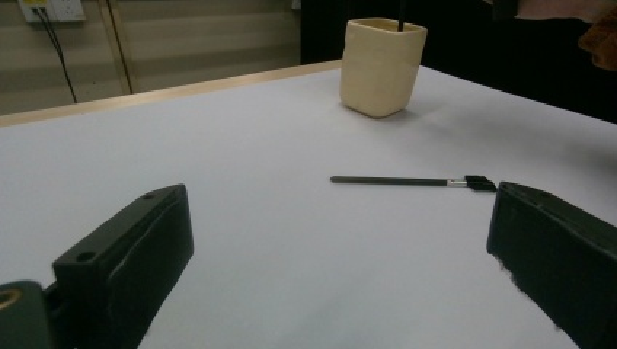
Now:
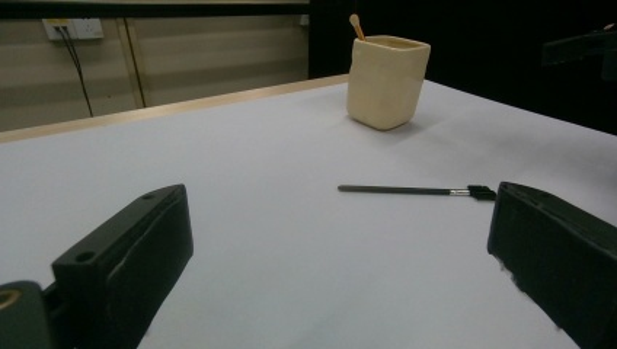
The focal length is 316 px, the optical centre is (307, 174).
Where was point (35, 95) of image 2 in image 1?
[15, 81]
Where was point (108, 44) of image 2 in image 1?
[91, 27]
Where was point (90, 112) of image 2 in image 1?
[74, 99]
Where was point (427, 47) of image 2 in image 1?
[423, 30]
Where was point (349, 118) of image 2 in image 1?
[343, 105]
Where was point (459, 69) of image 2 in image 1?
[454, 54]
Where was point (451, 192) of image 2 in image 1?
[448, 183]
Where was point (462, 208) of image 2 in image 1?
[459, 200]
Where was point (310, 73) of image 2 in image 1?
[302, 58]
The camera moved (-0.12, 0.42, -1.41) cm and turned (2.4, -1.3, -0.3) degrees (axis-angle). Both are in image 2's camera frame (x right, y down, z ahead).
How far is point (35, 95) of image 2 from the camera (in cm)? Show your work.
In image 1: (15, 81)
Lens distortion: small
Corrected for the turn = (15, 81) rotated by (-2.4, 1.3, 0.3) degrees = (32, 95)
Parallax in x = 32 − 35 = -3 px, too small to triangulate
Depth by eye ≈ 116.1 cm
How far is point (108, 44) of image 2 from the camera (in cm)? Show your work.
In image 1: (91, 27)
Lens distortion: small
Corrected for the turn = (91, 27) rotated by (-2.4, 1.3, 0.3) degrees = (106, 44)
Parallax in x = 106 − 108 = -2 px, too small to triangulate
Depth by eye ≈ 123.6 cm
